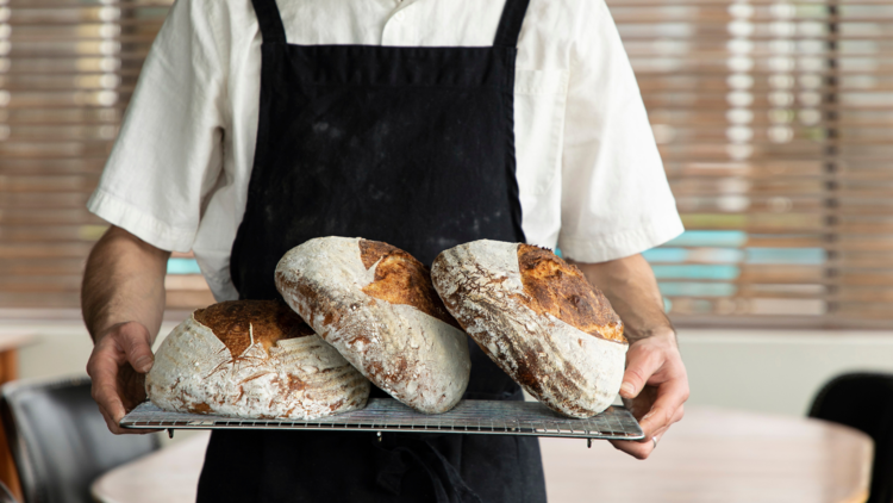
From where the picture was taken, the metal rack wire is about 0.863 m away.
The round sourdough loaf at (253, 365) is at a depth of 0.908 m.
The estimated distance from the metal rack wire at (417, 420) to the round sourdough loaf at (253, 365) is 0.161 m.
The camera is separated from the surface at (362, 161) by 1.066 m.
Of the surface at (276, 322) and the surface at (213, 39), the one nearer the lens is the surface at (276, 322).
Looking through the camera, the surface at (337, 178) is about 1.059 m away.
